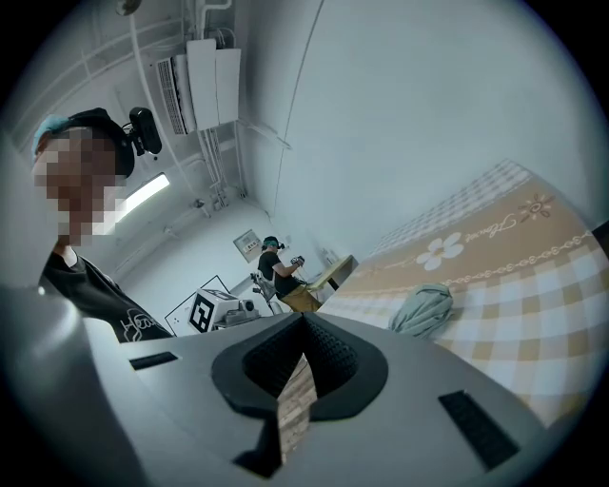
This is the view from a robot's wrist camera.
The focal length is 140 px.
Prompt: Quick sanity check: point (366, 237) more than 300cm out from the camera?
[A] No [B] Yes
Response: A

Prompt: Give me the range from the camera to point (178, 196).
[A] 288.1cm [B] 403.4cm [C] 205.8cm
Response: C

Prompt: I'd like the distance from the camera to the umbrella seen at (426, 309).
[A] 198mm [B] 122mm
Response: A

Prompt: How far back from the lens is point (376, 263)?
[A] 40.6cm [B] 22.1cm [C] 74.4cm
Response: C

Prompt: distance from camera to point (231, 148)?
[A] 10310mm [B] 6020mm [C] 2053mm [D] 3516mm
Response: C

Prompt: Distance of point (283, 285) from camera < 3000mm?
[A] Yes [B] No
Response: A

